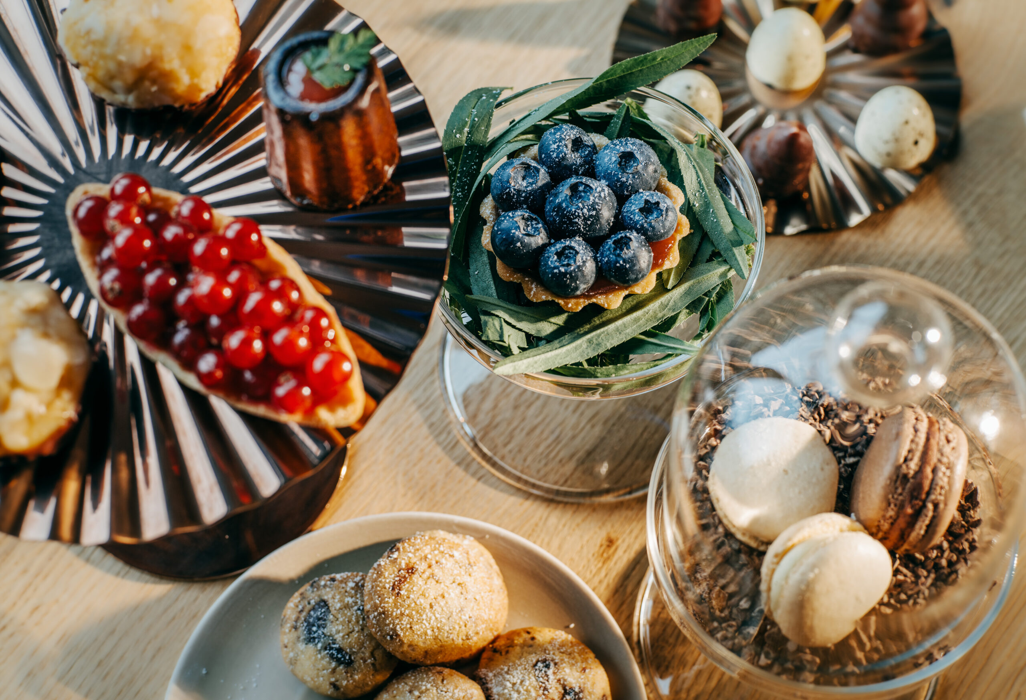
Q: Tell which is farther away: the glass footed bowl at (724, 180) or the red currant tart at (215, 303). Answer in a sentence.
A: My answer is the glass footed bowl.
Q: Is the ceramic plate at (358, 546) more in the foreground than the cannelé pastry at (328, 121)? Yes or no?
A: No
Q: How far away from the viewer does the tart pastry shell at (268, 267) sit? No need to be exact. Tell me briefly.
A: 30 centimetres, roughly.
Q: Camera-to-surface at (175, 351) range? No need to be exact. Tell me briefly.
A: Somewhere near 29 centimetres.
